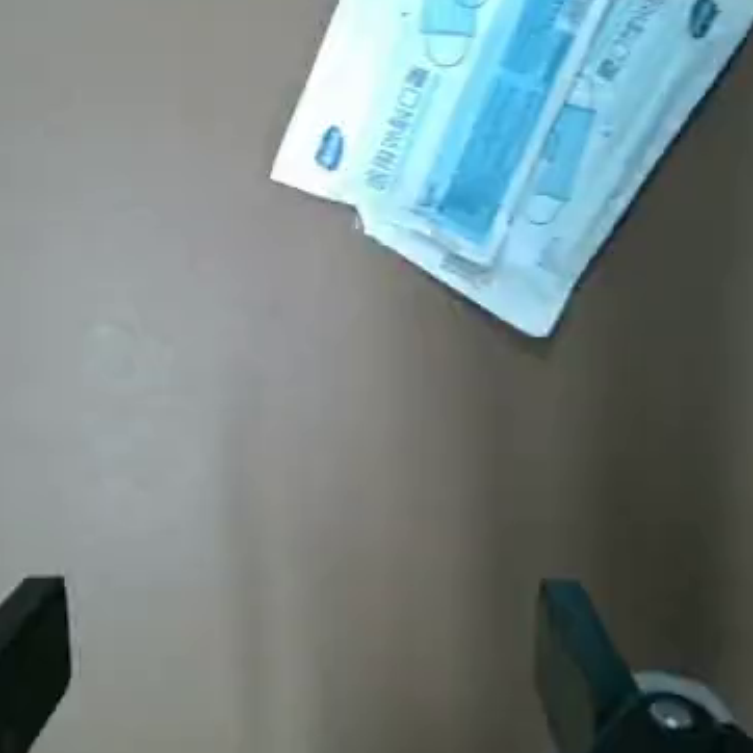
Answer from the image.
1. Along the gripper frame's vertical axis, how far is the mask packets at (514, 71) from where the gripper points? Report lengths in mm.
Go 162 millimeters up.
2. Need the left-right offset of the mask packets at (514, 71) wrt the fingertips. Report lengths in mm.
About 99 millimeters right.
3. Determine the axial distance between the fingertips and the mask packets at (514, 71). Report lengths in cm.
Close to 34.4 centimeters.
